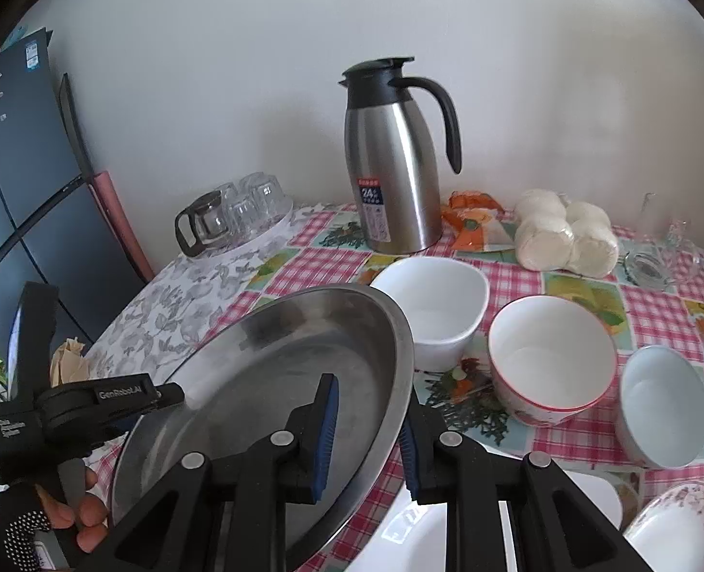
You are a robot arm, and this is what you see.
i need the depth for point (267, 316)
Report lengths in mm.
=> 216 millimeters
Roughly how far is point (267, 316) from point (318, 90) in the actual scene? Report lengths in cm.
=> 50.7 centimeters
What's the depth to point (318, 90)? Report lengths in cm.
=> 50.3 centimeters
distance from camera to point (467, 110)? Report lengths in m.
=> 0.421 meters
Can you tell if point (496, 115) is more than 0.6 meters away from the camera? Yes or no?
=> no
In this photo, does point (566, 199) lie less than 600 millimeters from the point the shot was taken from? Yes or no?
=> yes
